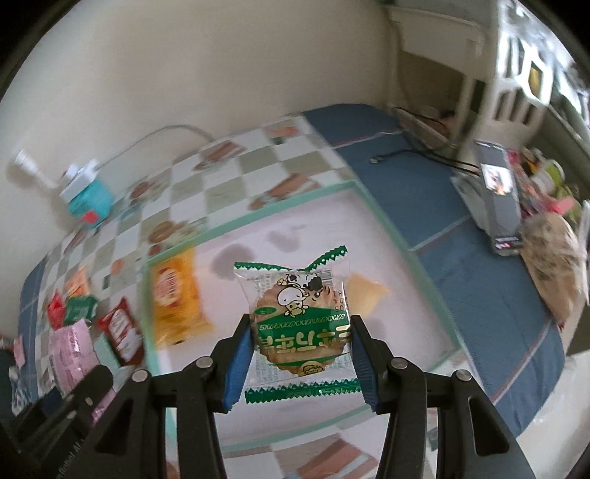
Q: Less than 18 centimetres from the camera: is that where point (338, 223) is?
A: no
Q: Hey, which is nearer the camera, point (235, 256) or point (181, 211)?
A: point (235, 256)
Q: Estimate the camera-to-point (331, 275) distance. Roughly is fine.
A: ~12 centimetres
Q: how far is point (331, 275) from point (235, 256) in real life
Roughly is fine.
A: ~18 centimetres
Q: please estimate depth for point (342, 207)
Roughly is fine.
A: ~28 centimetres
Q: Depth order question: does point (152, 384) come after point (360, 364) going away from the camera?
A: no
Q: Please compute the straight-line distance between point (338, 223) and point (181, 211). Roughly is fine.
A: ~24 centimetres
